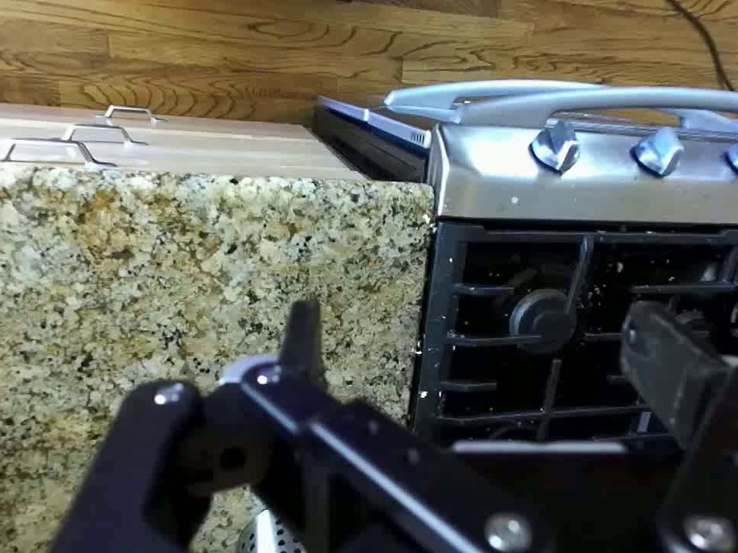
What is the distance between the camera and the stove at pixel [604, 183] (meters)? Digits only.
0.61

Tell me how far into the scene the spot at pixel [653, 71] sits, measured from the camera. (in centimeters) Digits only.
169

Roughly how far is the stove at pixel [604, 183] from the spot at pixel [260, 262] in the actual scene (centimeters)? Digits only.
38

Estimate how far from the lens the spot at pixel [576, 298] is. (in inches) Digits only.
26

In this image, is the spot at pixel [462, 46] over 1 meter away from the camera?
yep

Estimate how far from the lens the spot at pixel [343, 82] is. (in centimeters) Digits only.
147

